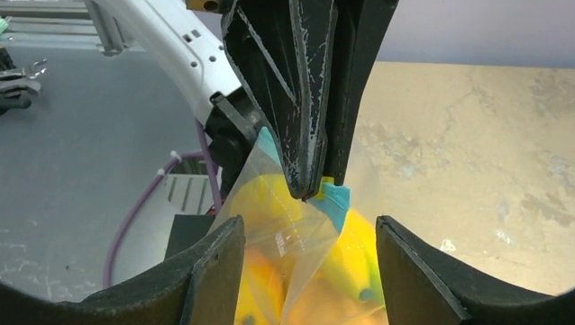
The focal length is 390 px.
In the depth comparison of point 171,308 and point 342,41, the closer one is point 171,308.
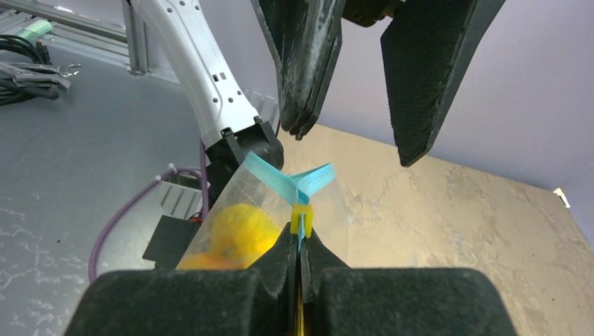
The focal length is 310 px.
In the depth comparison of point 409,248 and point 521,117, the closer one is point 409,248.
